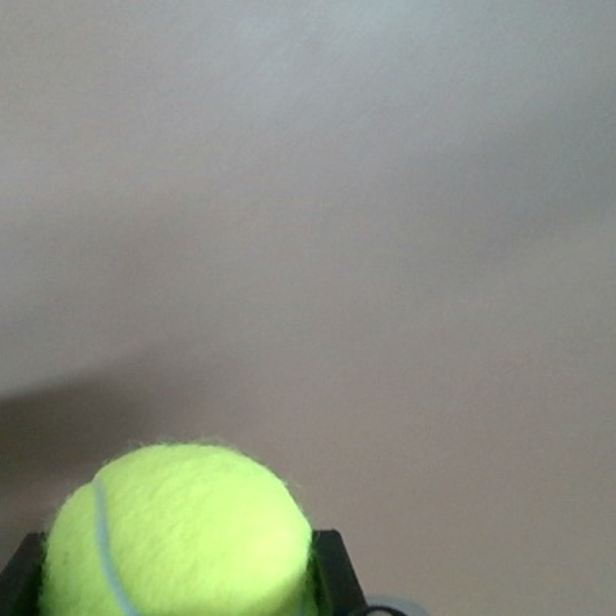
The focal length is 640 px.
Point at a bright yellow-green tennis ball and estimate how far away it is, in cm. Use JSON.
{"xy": [178, 605], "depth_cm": 12.0}
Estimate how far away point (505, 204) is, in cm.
41.0
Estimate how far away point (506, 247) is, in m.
0.419
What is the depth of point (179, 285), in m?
0.409
